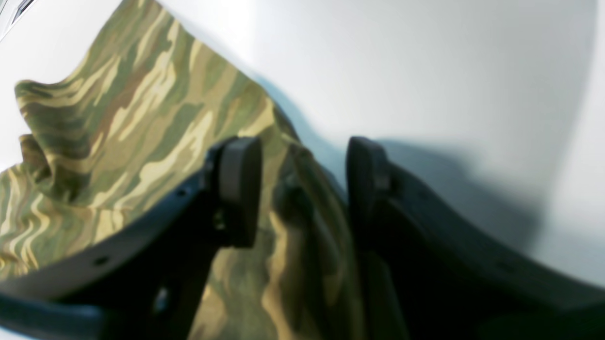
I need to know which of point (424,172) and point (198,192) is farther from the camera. Point (424,172)
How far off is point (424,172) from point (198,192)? 0.082 metres
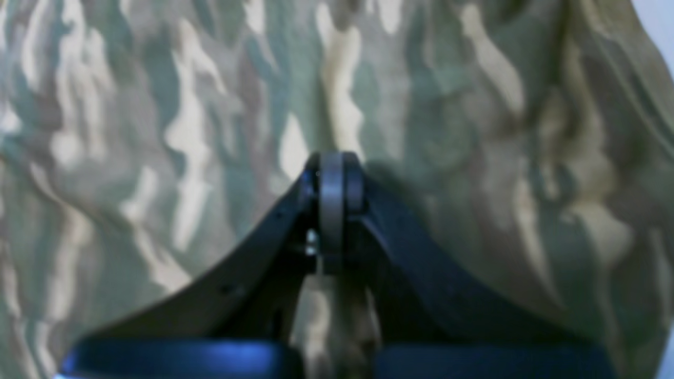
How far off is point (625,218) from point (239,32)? 0.158 metres
